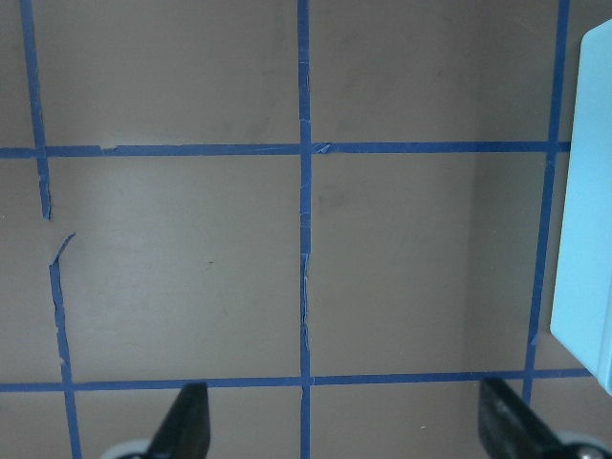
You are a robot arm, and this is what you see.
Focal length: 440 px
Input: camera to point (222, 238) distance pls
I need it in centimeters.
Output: Maybe 43 centimetres.
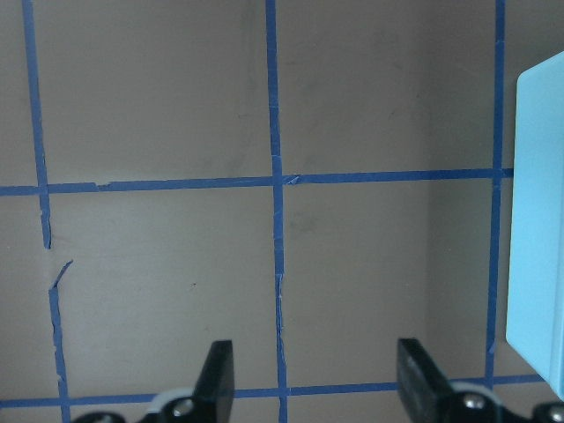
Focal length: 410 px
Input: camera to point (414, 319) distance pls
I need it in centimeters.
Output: Maybe 46 centimetres.
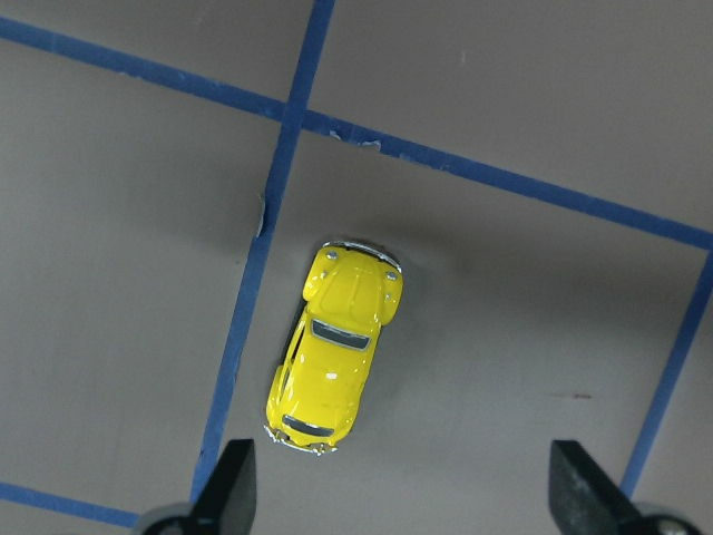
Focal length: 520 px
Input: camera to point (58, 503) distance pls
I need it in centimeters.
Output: Maybe 29 centimetres.
